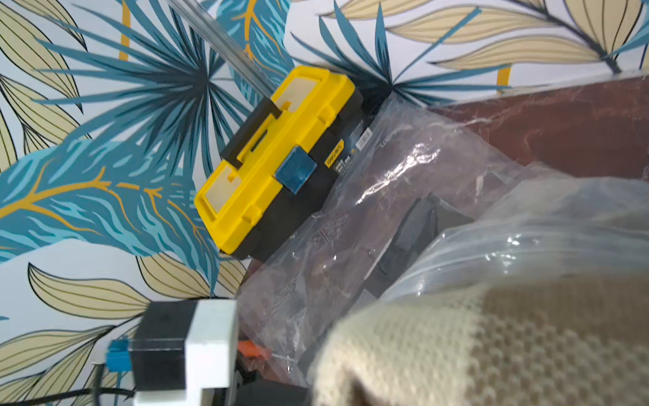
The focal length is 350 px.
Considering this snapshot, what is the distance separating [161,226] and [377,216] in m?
0.436

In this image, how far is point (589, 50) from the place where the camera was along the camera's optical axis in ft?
1.581

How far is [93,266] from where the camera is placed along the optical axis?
2.110 feet

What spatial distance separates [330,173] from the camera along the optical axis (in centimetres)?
67.3

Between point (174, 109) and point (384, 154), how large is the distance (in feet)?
1.441

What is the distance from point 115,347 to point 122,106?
61.5 centimetres

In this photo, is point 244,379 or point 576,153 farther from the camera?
point 576,153

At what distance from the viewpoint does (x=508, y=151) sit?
0.522m

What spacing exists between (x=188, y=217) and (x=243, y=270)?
182 mm

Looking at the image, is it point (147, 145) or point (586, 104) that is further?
point (147, 145)

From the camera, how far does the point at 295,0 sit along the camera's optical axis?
62.3 cm

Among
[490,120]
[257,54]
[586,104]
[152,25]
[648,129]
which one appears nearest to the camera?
[648,129]

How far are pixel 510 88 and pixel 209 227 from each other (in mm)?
562

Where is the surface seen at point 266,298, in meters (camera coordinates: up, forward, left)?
(-0.163, 0.657, 0.107)

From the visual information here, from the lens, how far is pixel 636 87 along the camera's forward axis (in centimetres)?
44.7

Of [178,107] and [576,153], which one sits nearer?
[576,153]

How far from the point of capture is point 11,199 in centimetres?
56.1

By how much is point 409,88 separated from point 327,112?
0.192m

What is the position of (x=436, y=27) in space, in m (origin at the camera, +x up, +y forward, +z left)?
(0.265, 0.553, -0.182)

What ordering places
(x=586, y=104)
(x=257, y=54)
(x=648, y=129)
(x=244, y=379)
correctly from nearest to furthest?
(x=244, y=379) → (x=648, y=129) → (x=586, y=104) → (x=257, y=54)

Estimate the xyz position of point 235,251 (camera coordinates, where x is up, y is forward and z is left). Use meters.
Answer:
(-0.076, 0.610, 0.152)

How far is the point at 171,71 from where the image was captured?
72.3 centimetres

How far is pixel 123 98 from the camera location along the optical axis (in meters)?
0.664
